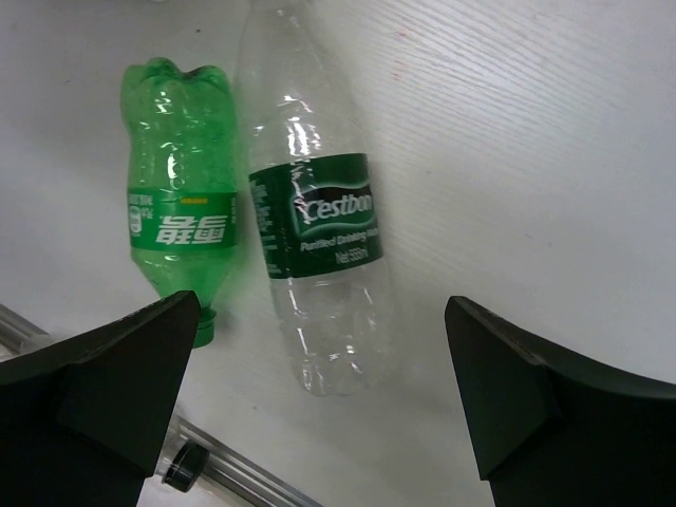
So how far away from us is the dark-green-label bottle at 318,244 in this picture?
195 mm
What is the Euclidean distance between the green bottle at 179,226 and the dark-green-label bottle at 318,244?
77 mm
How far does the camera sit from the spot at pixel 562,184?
222 mm
